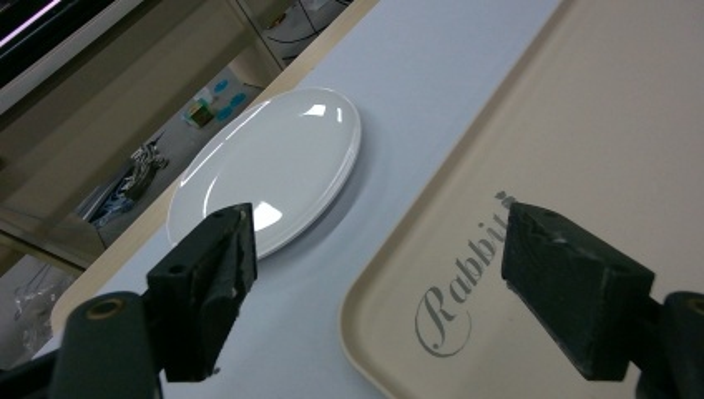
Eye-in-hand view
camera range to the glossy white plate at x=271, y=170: 32.9cm
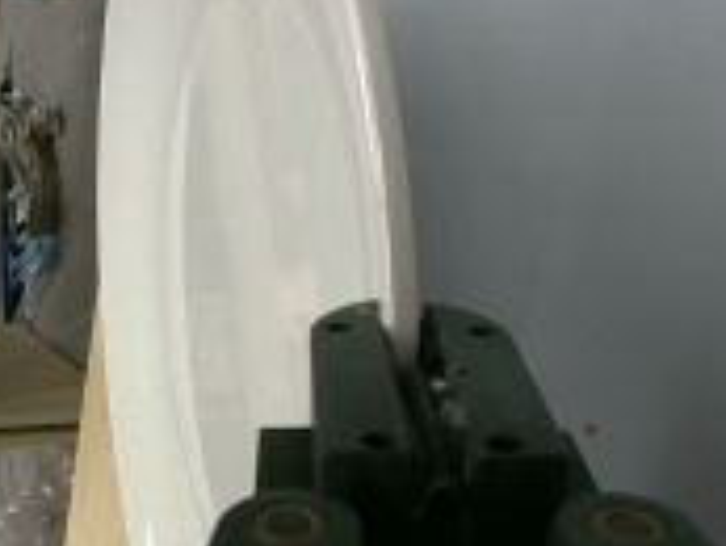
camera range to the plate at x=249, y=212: 20.9cm
